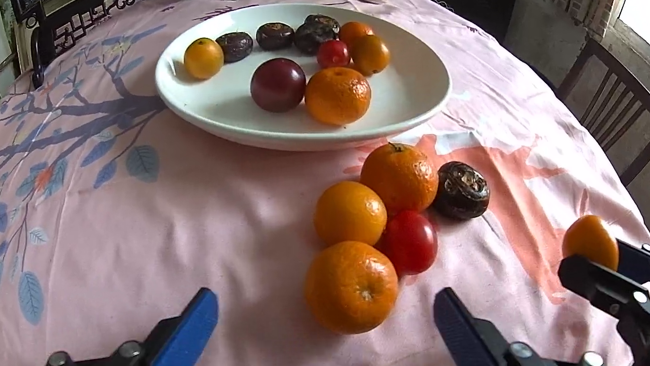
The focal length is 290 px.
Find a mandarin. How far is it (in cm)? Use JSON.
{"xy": [351, 287], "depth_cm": 10.8}
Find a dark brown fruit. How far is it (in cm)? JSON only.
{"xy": [461, 190], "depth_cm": 16.1}
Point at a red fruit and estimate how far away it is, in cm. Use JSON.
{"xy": [412, 242], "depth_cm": 13.5}
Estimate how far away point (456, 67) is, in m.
0.291
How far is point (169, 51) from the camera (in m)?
0.204
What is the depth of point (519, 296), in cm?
14.5
